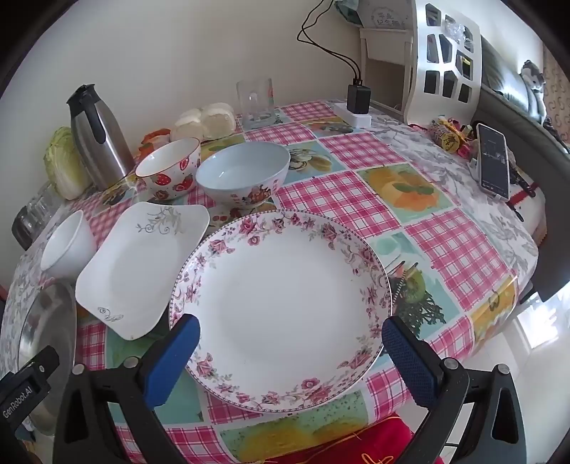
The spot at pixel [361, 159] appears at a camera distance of 32.4 cm.
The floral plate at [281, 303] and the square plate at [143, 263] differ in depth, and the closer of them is the floral plate.
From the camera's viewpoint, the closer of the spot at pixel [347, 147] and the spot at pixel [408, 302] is the spot at pixel [408, 302].
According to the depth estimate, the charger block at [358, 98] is 37.0 cm from the camera.
